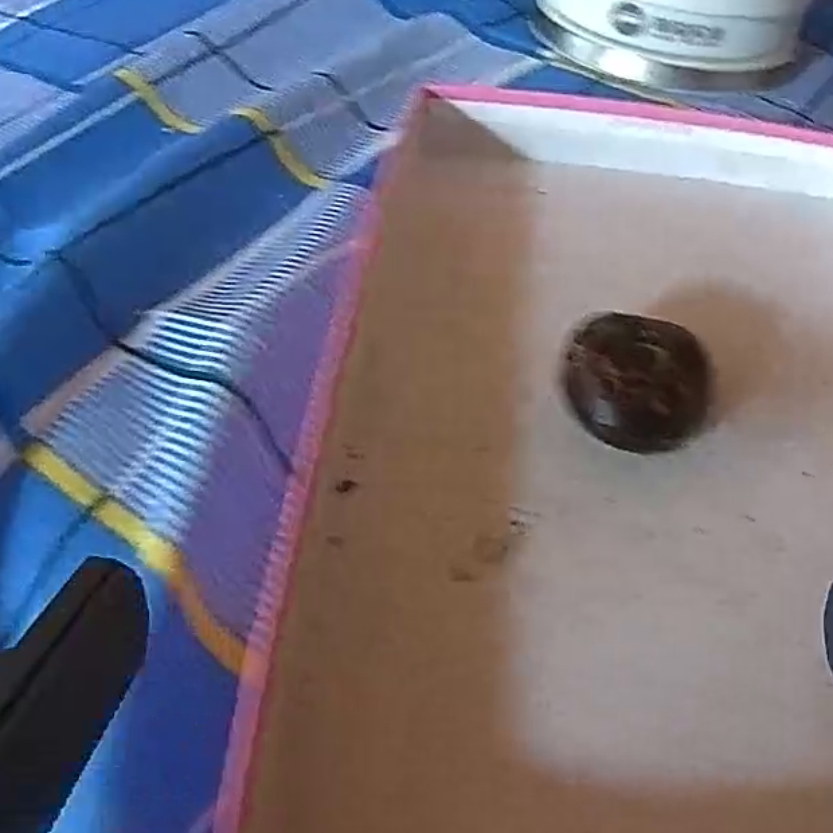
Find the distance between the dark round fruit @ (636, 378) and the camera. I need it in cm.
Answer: Around 21.1 cm.
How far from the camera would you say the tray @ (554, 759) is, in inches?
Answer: It's 6.3 in away.
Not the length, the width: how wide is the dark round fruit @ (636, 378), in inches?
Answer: I'd estimate 1.6 in.
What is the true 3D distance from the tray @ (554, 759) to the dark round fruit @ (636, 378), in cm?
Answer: Roughly 9.8 cm.
